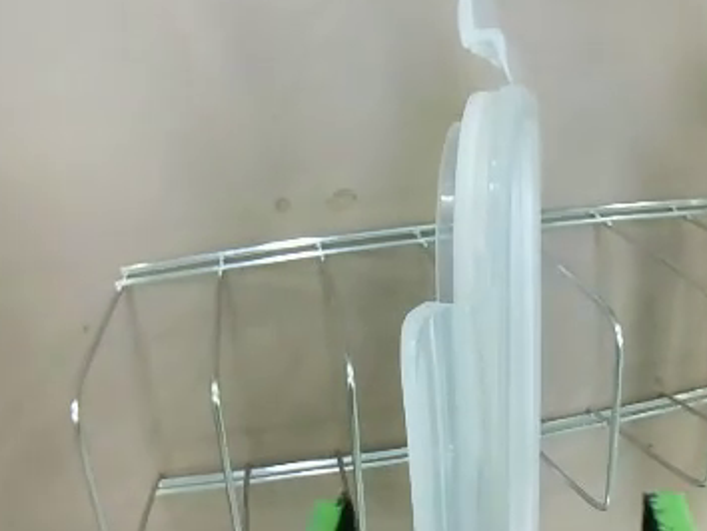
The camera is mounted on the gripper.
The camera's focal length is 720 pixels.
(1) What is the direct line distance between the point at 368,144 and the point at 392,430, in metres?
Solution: Best guess: 0.115 metres.
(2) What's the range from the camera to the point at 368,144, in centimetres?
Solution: It's roughly 26.5 centimetres from the lens.
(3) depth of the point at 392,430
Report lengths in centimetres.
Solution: 29.0 centimetres or so.
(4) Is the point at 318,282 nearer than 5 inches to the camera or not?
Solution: No.
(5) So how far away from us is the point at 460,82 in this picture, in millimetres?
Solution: 263 millimetres from the camera.
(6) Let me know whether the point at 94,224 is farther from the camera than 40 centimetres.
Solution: No.
